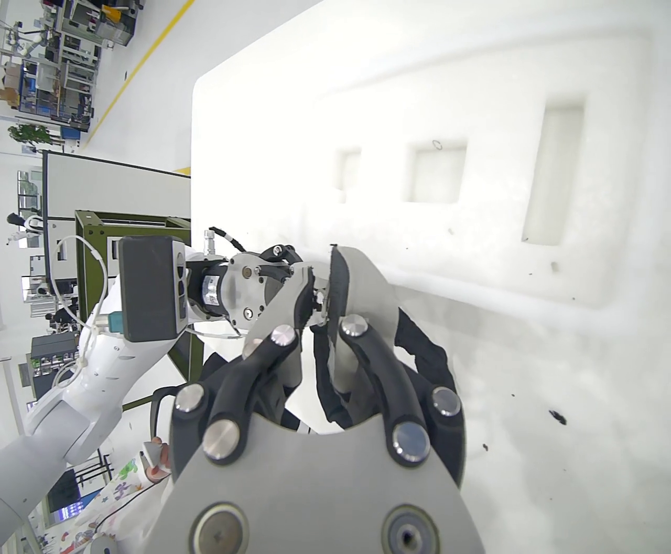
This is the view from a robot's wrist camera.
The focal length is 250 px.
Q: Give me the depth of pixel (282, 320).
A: 9.5 cm
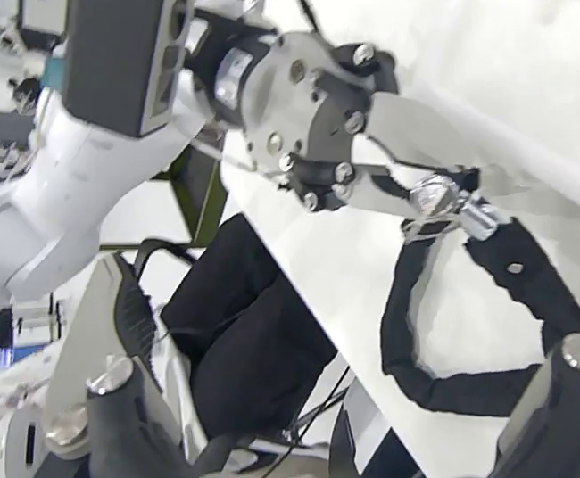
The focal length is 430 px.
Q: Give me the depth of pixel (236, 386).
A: 76.7 cm
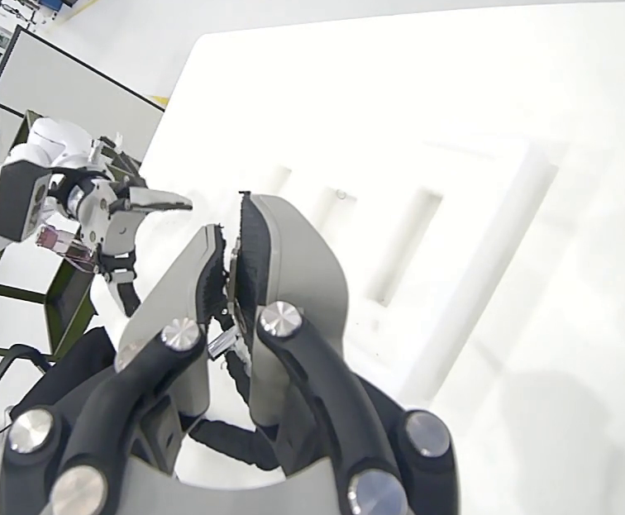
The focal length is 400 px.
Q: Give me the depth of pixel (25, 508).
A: 5.6 cm
